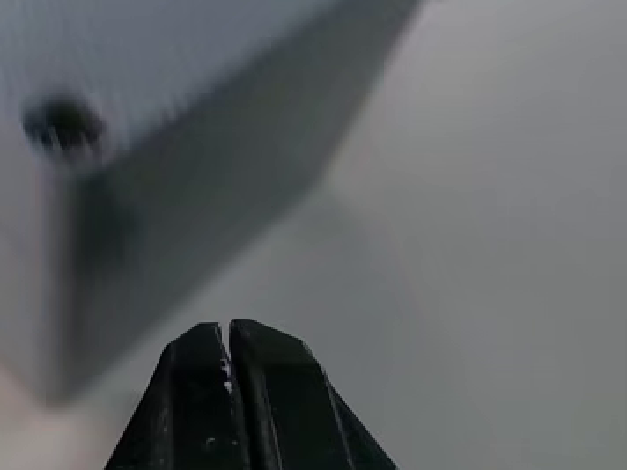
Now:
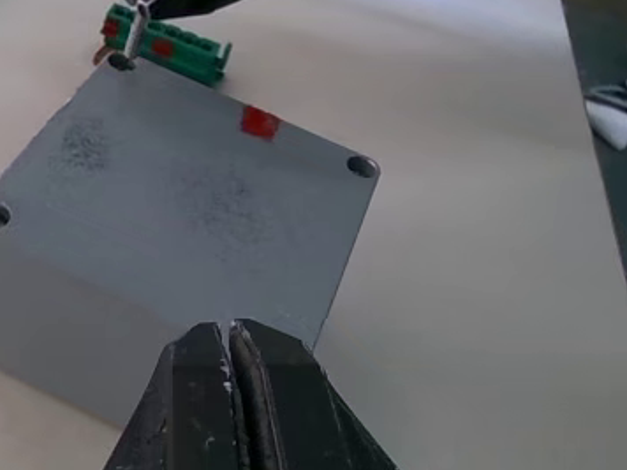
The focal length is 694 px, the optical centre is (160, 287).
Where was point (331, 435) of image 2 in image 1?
on the gripper
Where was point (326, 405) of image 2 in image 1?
on the gripper
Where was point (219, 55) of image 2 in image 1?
out of view
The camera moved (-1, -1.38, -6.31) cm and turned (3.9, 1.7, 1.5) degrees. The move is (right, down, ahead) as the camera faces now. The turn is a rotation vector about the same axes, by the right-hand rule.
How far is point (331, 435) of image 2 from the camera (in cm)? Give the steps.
Same point in image 1: it moves with the camera, so can't triangulate
Estimated depth ~ 6.7 cm
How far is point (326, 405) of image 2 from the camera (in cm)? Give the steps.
Same point in image 1: it moves with the camera, so can't triangulate
Estimated depth ~ 7.0 cm
